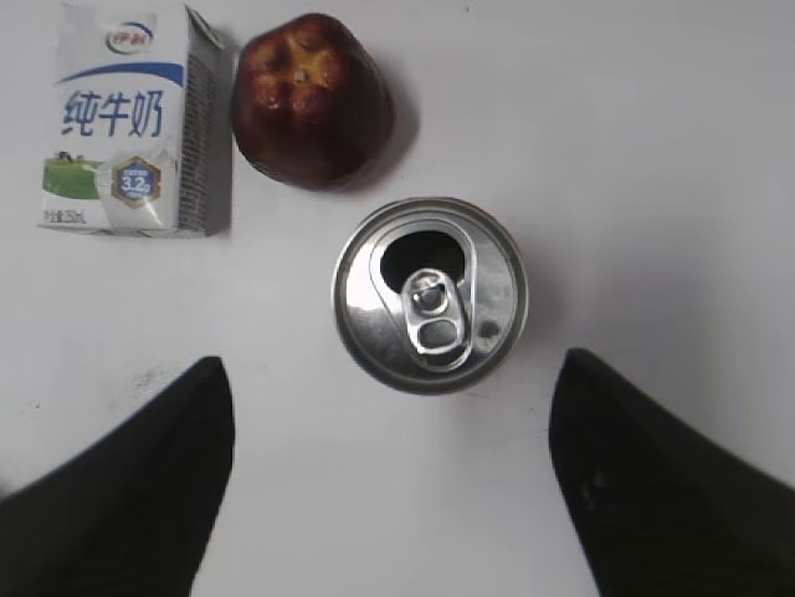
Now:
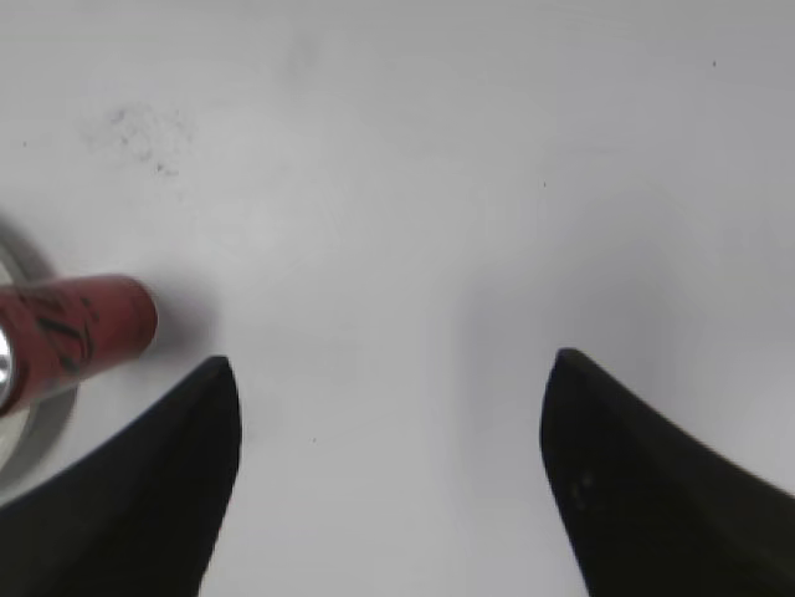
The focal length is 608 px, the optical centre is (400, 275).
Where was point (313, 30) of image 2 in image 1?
hidden
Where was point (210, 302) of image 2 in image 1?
out of view
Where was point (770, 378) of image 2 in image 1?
out of view
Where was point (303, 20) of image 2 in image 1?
hidden
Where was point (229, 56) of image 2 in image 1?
[281, 317]
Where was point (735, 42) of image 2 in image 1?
out of view
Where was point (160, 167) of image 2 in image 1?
hidden
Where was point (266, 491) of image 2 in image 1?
out of view
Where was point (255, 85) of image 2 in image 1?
[310, 351]
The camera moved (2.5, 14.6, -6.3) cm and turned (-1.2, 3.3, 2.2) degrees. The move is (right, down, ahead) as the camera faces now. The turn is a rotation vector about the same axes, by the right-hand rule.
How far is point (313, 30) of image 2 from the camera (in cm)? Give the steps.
Match in image 1: hidden, so can't triangulate
Depth by eye ≈ 35.9 cm
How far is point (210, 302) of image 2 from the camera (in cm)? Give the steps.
Match in image 1: out of view, so can't triangulate
Depth by eye ≈ 36.7 cm
